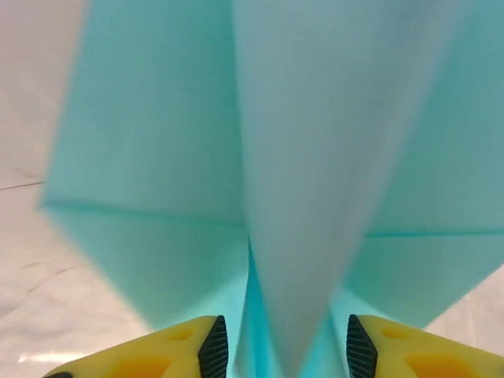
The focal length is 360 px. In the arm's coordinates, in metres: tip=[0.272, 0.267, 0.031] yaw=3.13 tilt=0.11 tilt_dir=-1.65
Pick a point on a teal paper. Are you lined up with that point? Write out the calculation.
Teal paper: pixel (163, 179)
Spot straight below the gripper: (285, 285)
Error right in the image: about -0.033 m
Error up in the image: about 0.035 m
Image right, in the arm's axes = (cos(yaw), sin(yaw)) = (cos(3.13), sin(3.13)) = (-1.000, 0.012)
Image up, in the arm's axes = (-sin(yaw), cos(yaw)) = (-0.012, -1.000)
Move = error right * image right + error up * image up = -0.033 * (-1.000, 0.012) + 0.035 * (-0.012, -1.000) = (0.033, -0.035) m
Goal = tip + move = (0.272, 0.267) + (0.033, -0.035) = (0.305, 0.232) m
Distance to move = sqrt(0.033^2 + (-0.035)^2) = 0.048 m
Lined up (within 0.02 m)? 0.048 >= 0.02, so no
